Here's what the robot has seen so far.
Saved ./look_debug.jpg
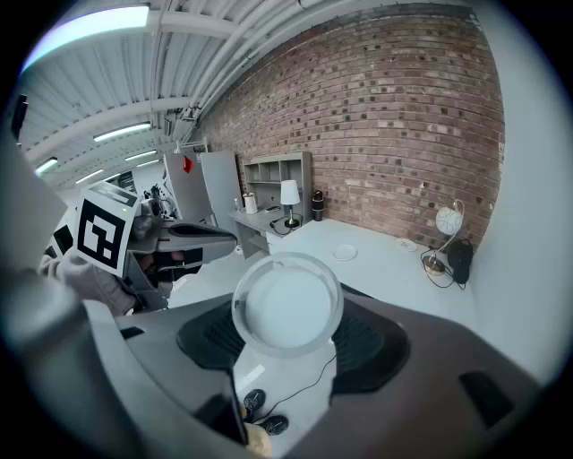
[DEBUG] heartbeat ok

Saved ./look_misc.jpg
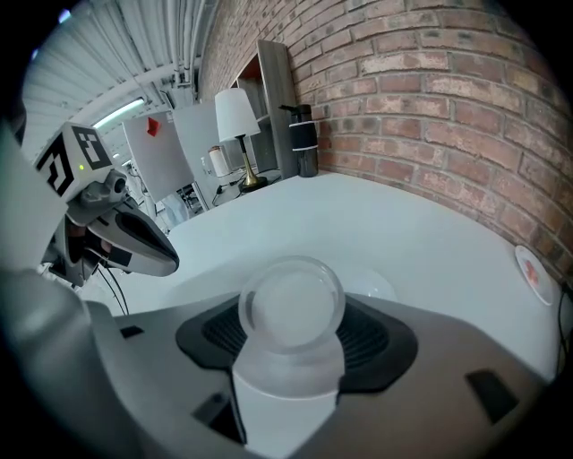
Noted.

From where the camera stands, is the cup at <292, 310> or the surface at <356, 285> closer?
the cup at <292, 310>
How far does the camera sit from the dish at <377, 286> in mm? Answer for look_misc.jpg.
around 130mm
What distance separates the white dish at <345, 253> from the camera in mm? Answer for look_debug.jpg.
around 747mm
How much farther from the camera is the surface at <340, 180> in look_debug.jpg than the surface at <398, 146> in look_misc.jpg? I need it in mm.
724mm
